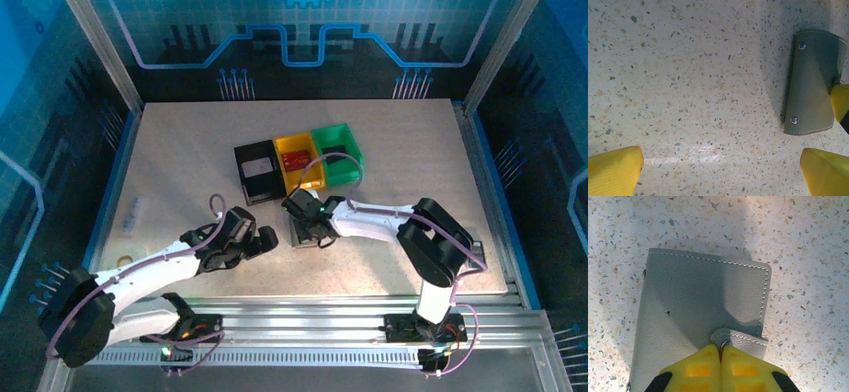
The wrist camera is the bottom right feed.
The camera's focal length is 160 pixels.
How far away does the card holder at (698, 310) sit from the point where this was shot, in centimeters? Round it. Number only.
10
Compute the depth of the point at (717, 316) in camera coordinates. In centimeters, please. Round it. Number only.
10
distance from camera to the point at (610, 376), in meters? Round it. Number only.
0.12
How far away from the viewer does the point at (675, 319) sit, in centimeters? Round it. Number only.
10
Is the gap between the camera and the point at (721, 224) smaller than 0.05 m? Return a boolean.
False
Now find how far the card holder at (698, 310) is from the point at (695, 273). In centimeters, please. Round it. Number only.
2
